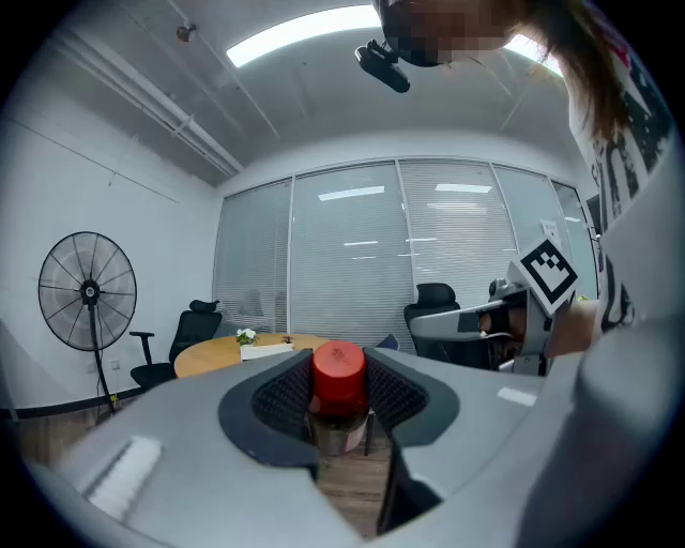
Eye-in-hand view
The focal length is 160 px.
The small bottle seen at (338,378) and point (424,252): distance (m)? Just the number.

1.40

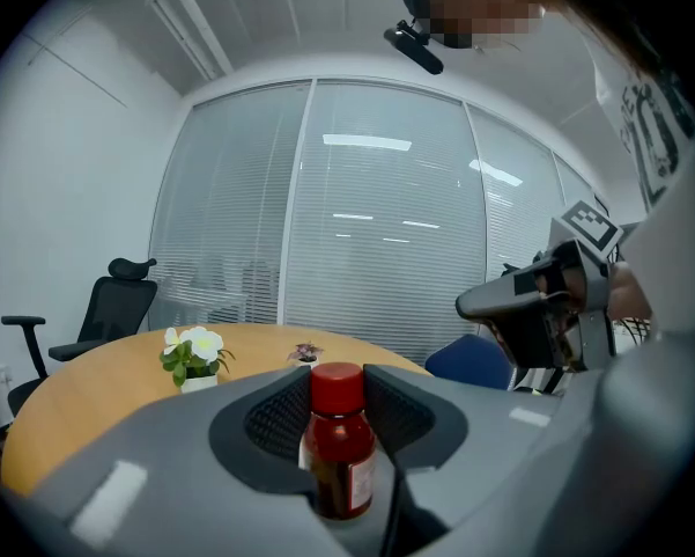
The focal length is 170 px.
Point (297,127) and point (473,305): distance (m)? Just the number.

1.23

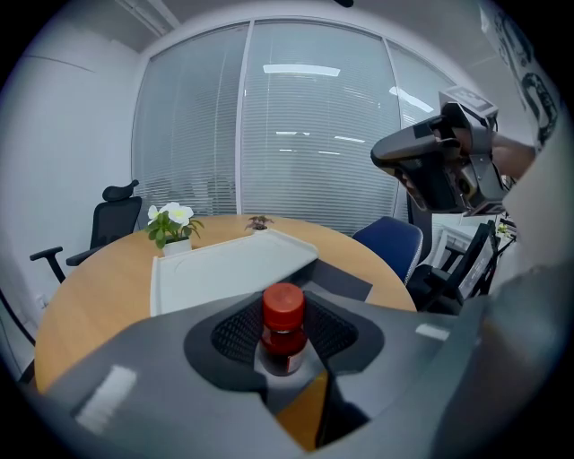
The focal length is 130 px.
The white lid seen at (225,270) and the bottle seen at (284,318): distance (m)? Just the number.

0.13

